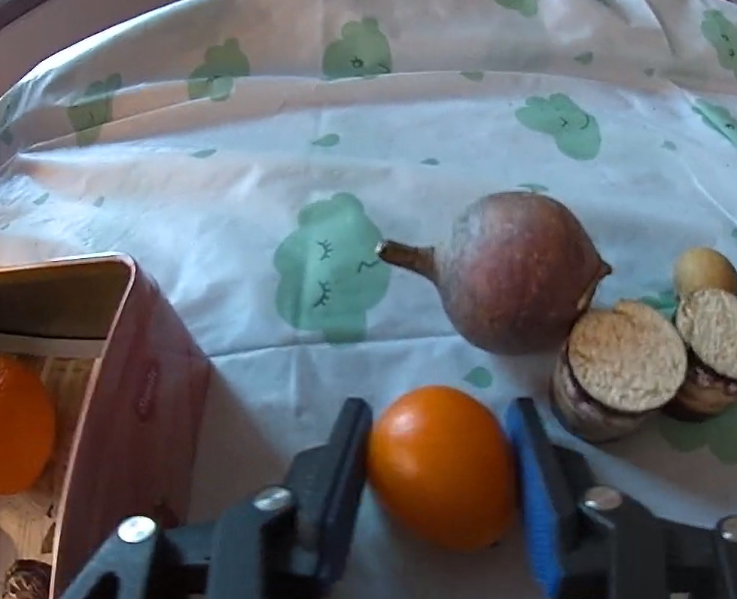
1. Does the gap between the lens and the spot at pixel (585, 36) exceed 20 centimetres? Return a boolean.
True
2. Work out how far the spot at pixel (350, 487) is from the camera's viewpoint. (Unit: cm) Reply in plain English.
The depth of the spot at pixel (350, 487) is 8.9 centimetres.
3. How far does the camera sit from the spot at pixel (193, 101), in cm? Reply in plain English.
The spot at pixel (193, 101) lies at roughly 24.9 centimetres from the camera.
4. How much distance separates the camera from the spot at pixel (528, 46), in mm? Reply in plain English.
From where the picture was taken, the spot at pixel (528, 46) is about 251 millimetres away.
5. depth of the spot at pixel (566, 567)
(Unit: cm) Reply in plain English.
Measured from the camera, the spot at pixel (566, 567) is 6.1 centimetres away.
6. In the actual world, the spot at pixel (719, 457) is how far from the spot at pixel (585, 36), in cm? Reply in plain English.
The estimated distance from the spot at pixel (585, 36) to the spot at pixel (719, 457) is 26.9 centimetres.
